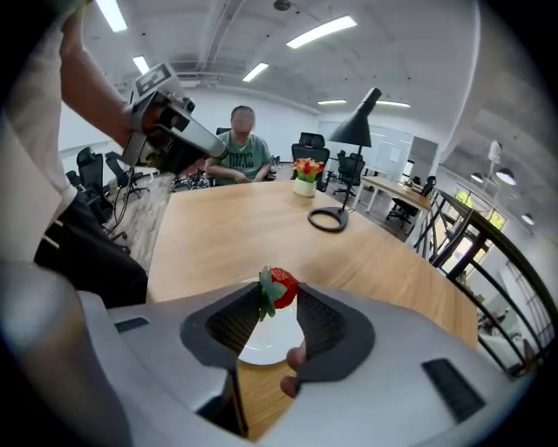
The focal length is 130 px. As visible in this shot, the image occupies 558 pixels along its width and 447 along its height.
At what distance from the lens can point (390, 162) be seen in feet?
11.802

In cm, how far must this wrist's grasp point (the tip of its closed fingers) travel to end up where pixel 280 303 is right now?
2.0

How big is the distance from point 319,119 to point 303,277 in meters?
7.141

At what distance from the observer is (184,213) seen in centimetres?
42.5

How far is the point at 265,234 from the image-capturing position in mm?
386

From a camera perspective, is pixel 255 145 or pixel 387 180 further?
pixel 387 180

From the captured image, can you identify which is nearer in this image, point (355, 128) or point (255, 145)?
point (355, 128)

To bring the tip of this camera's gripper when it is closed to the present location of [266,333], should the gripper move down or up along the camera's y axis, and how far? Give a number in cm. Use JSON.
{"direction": "down", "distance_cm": 13.0}

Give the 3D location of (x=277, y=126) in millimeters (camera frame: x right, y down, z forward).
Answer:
(-131, -3925, 4771)

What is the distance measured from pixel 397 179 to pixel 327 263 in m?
5.332

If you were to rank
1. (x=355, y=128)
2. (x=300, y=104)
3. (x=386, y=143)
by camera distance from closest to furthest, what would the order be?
(x=355, y=128) → (x=386, y=143) → (x=300, y=104)

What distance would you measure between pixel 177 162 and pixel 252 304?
22.1 centimetres

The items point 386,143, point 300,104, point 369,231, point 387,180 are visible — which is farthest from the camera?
point 300,104

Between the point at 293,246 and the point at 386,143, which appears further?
the point at 386,143

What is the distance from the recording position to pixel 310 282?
0.873ft

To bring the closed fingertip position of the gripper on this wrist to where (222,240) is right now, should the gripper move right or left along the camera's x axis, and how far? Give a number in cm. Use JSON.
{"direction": "left", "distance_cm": 15.3}

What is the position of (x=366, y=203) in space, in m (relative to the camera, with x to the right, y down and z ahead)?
(2.094, -0.407, 2.860)

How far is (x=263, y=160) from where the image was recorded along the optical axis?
116.4 centimetres

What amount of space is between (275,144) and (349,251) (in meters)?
5.857

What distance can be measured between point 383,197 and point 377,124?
2.765 metres

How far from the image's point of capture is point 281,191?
2.282 ft

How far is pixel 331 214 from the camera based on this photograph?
52.5cm

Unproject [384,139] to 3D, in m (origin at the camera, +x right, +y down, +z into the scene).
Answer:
(3.681, -2.875, 3.466)

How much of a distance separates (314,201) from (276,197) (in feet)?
0.617

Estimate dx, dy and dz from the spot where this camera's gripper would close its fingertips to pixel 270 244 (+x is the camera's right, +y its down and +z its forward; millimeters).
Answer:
(-21, 13, 246)

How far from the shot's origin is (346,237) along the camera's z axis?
420 millimetres

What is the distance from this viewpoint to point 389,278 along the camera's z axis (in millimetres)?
279
